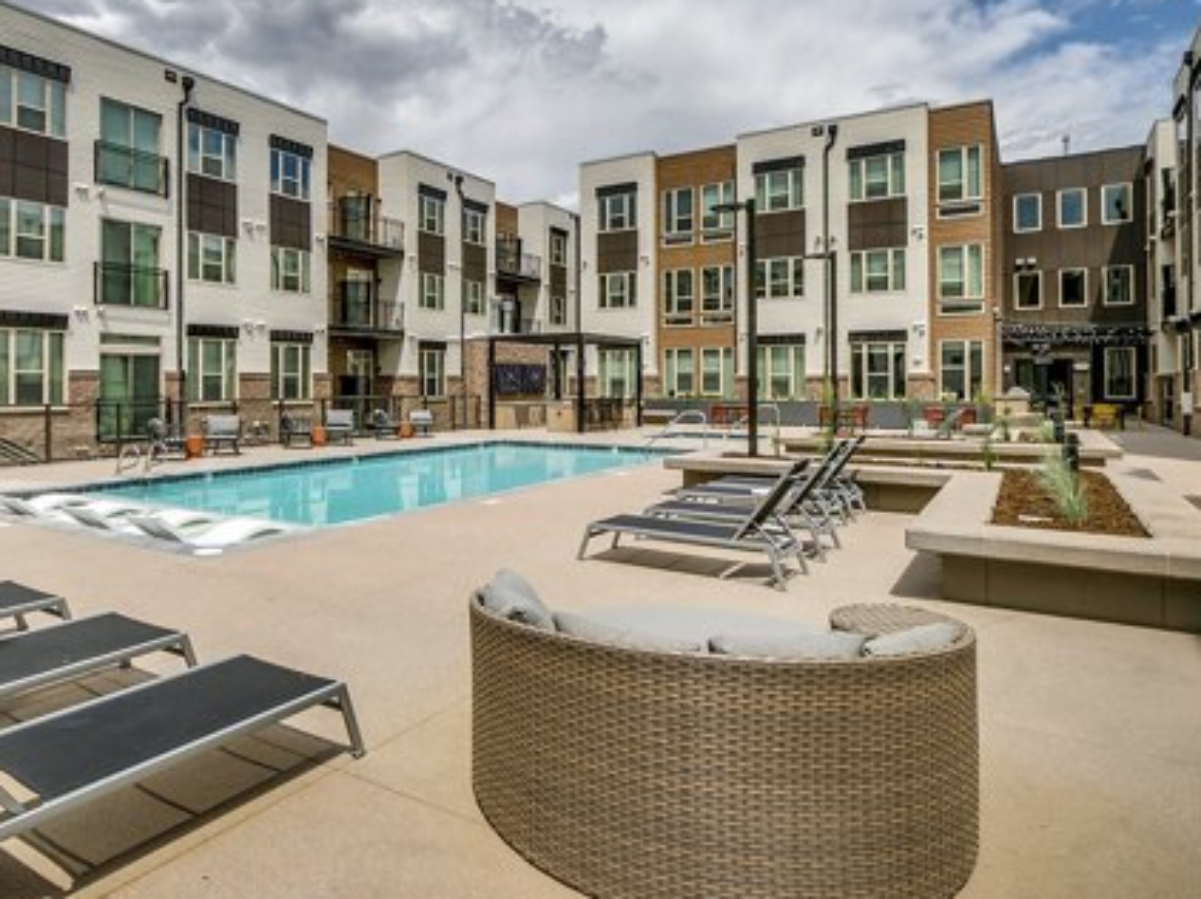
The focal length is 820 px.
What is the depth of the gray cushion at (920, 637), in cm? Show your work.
Edge pixels: (864, 650), (964, 633)
Physical span ≈ 34.7 cm
Span in pixels = sqrt((964 - 864)^2 + (650 - 633)^2) = 101 px
Distance = focal length * physical span / span in pixels = 820 * 34.7 / 101 = 281.7 cm
